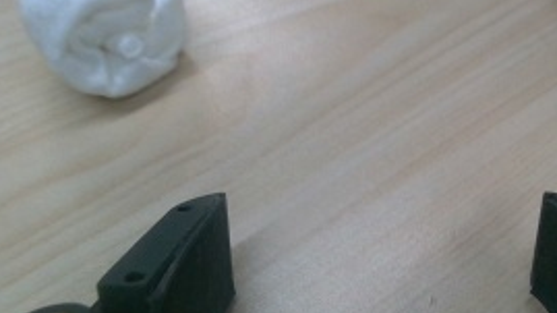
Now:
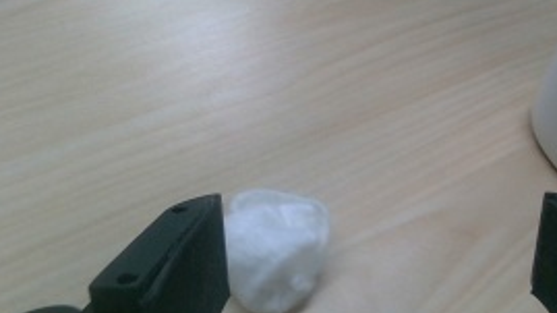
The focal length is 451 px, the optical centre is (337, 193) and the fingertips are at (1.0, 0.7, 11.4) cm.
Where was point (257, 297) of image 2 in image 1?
[65, 61]
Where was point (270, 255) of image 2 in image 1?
out of view
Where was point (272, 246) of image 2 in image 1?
out of view
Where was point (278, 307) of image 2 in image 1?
[110, 85]
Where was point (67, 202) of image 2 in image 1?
out of view
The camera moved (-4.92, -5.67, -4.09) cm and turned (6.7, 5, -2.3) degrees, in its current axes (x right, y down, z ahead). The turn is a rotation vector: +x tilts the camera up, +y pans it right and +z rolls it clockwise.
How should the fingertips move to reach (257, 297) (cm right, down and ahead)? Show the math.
In image 1: (65, 61)
Lens distortion: small
With the camera's turn undone = (65, 61) rotated by (-6.7, -5, 2.3) degrees = (22, 99)
Parallax in x = 22 - 257 = -235 px
Pixels from centre = 22 - 337 = -315 px
Depth = (focal length * move right - pixels from centre * move ahead) / parallax = (451 * (-4.92) - (-315) * (-4.09)) / (-235) = (-2218.92 - 1288.35) / (-235) = -3507.27 / (-235) = 14.9 cm
Right of the camera = (x - centre x) * depth / focal length = (257 - 337) * 14.9 / 451 = -2.6 cm
Down from the camera = (y - centre y) * depth / focal length = (297 - 193) * 14.9 / 451 = 3.4 cm
From the fingertips = (right, down, depth) - fingertips = (-2.6, 3.4, 14.9) - (1.0, 0.7, 11.4) = (-3.6, 2.7, 3.5) cm
If I closed now, would that point be between the fingertips? no
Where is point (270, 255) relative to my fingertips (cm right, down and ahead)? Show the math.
In image 1: out of view, so can't triangulate
Depth by eye ≈ 14.9 cm
Right of the camera = (x - centre x) * depth / focal length = (270 - 337) * 14.9 / 451 = -2.2 cm
Down from the camera = (y - centre y) * depth / focal length = (255 - 193) * 14.9 / 451 = 2.0 cm
From the fingertips = (right, down, depth) - fingertips = (-2.2, 2.0, 14.9) - (1.0, 0.7, 11.4) = (-3.2, 1.3, 3.5) cm
If I closed now, would that point be between the fingertips? no
